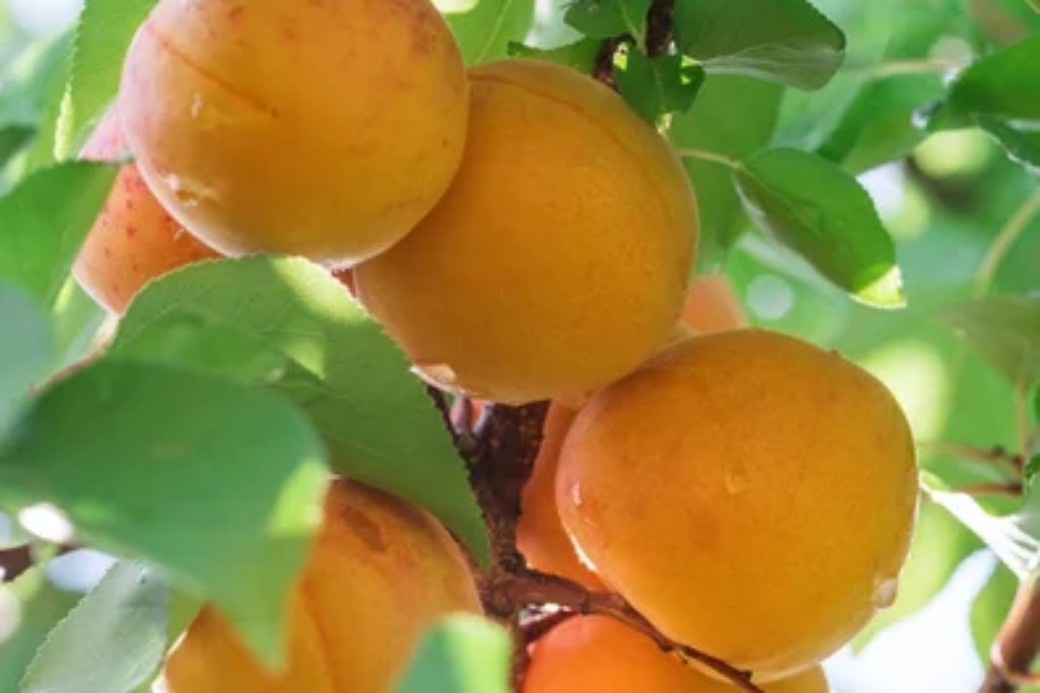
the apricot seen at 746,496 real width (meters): 0.048
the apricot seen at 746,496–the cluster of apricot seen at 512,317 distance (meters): 0.041
